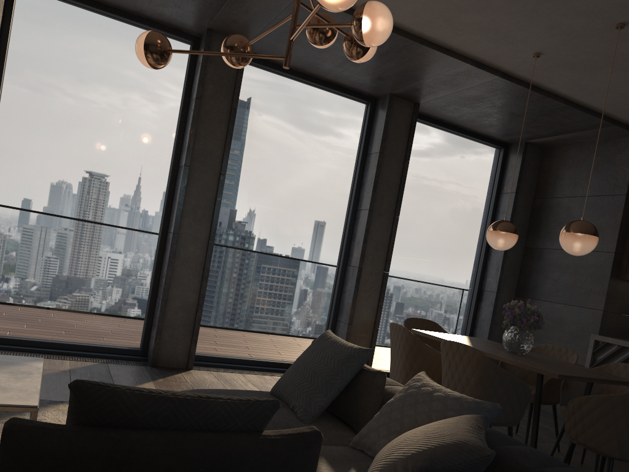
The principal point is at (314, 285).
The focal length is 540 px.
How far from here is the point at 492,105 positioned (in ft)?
17.6

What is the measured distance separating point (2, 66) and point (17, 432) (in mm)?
4200

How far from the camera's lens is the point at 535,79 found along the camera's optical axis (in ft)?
15.4

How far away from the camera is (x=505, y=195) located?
6515 millimetres

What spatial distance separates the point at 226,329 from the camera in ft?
17.7

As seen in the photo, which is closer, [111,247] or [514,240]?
[514,240]

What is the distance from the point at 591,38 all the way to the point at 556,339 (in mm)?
3259

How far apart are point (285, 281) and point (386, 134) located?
1.84m

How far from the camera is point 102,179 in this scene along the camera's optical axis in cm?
476

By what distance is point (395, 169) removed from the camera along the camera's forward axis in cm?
570

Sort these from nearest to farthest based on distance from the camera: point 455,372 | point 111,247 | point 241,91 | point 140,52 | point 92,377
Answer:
point 140,52 < point 455,372 < point 92,377 < point 111,247 < point 241,91

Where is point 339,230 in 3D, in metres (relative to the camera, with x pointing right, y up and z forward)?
(0.27, 0.59, 5.80)

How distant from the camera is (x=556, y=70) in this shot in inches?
175

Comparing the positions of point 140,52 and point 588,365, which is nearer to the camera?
point 140,52

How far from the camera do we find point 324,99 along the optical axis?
18.2ft

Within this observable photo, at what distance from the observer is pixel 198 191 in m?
4.86

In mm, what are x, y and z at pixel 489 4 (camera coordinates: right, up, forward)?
(1166, 1874, 3618)

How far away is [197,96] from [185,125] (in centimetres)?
33

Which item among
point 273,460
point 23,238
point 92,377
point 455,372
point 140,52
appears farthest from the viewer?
point 23,238

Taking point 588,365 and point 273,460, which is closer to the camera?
point 273,460

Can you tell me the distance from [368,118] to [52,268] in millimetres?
3434

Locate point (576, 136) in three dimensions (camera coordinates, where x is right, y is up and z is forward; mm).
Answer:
(2832, 1610, 5863)

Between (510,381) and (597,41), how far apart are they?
2.54 meters
